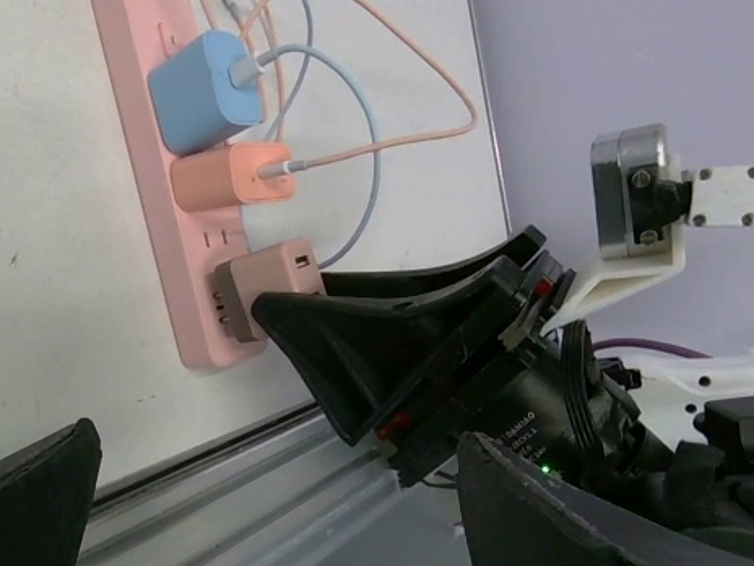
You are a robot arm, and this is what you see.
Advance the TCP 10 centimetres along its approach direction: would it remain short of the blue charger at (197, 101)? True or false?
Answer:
true
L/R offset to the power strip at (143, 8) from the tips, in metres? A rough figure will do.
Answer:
left by 0.07
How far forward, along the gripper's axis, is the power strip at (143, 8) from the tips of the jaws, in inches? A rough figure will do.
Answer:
10
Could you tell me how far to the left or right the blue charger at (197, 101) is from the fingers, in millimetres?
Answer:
left by 44
